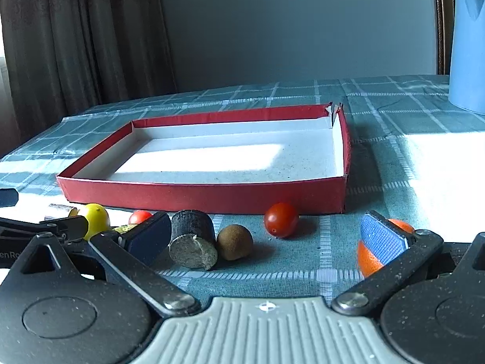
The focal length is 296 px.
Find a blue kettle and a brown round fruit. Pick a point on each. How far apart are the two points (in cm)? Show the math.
Blue kettle: at (482, 47), depth ≈ 36.6 cm
Brown round fruit: at (234, 242), depth ≈ 19.3 cm
Gap in the image plane ≈ 43.7 cm
Depth gap = 36.6 − 19.3 = 17.3 cm
Total distance = √(gap in the image plane² + depth gap²) = √(43.7² + 17.3²) = 47.0 cm
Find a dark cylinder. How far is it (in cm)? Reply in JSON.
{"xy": [191, 237], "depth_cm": 18.6}
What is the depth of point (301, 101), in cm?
52.9
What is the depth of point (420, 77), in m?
0.647
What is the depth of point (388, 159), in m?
0.305
